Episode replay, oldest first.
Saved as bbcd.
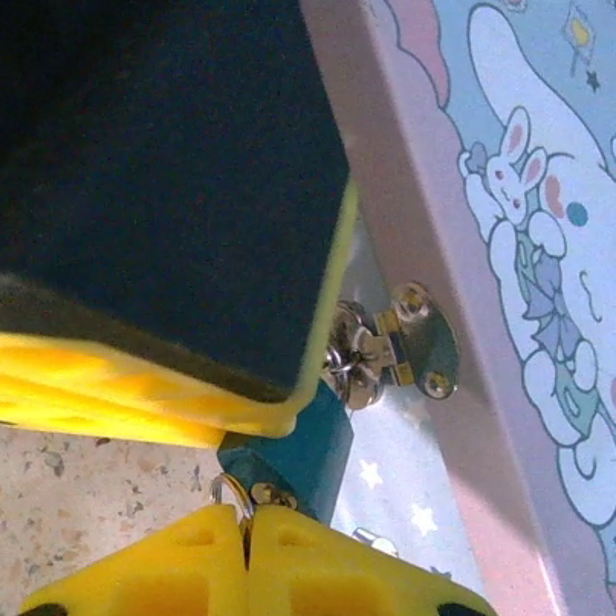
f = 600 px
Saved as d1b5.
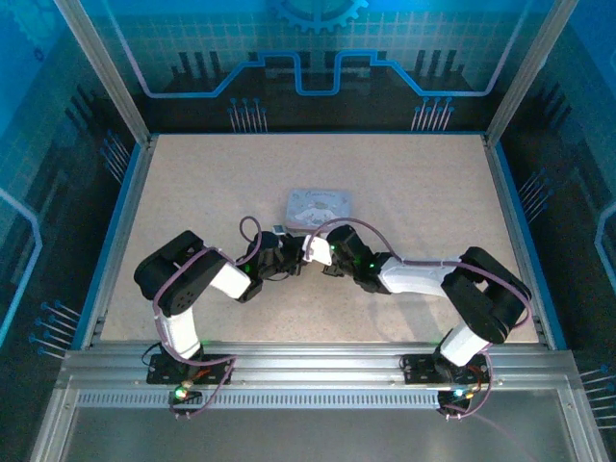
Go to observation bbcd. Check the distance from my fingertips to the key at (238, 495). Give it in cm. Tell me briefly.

It's 0.7 centimeters.

